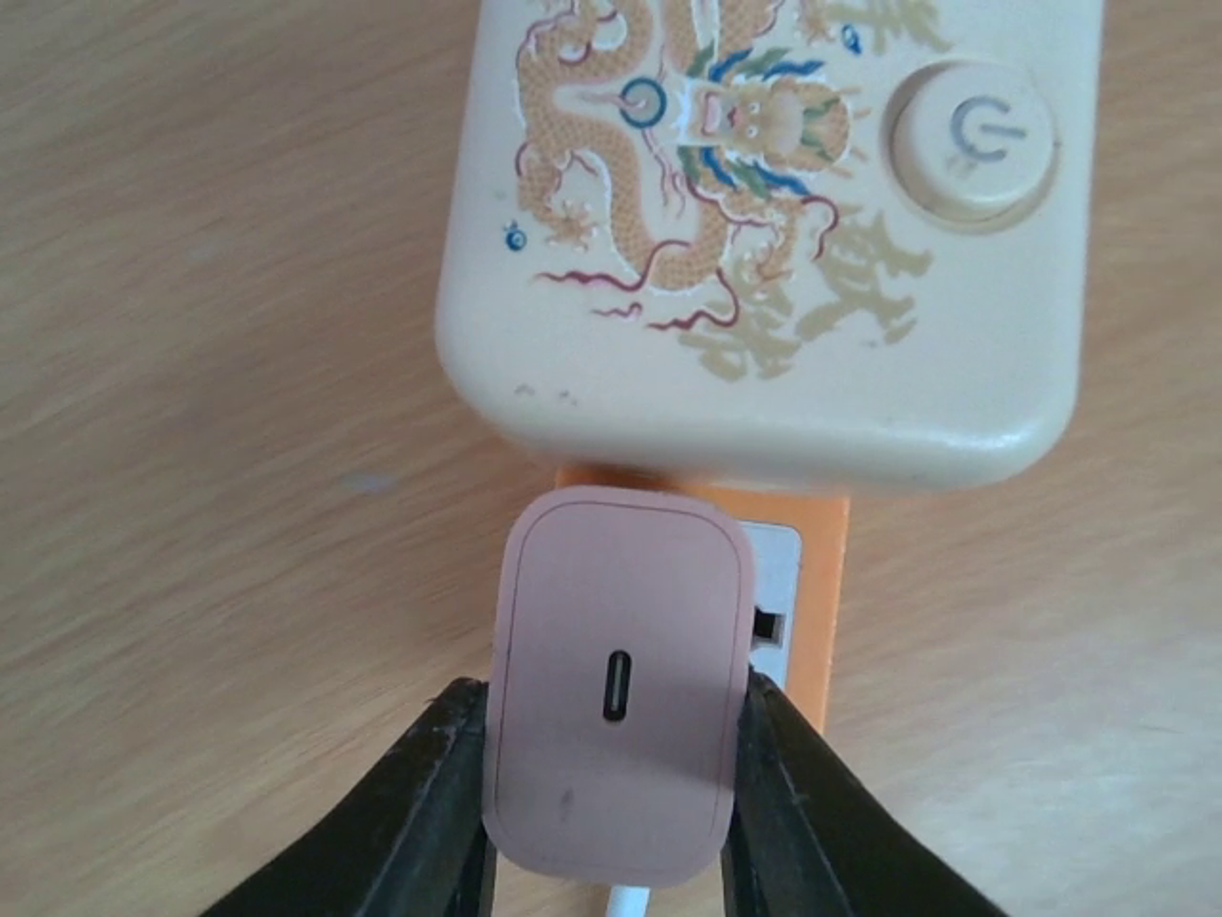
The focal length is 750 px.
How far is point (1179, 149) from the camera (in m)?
0.156
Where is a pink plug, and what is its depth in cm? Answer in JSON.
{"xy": [615, 709], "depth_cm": 7.8}
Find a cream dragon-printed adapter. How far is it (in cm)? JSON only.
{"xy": [764, 213], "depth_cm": 6.7}
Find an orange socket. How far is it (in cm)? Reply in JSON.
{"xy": [820, 612], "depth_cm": 12.1}
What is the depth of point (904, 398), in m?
0.065
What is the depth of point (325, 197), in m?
0.158
